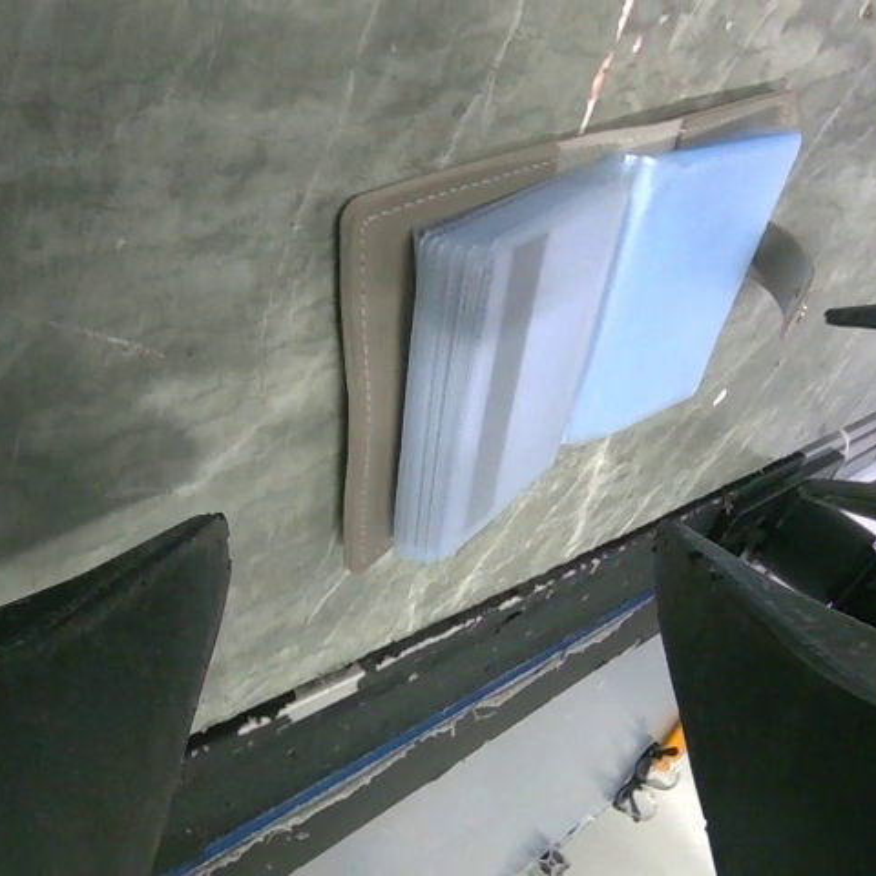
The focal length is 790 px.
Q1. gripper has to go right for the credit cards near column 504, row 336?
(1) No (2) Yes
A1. 2

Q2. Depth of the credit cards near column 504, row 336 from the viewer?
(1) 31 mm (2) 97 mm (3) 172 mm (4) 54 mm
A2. 3

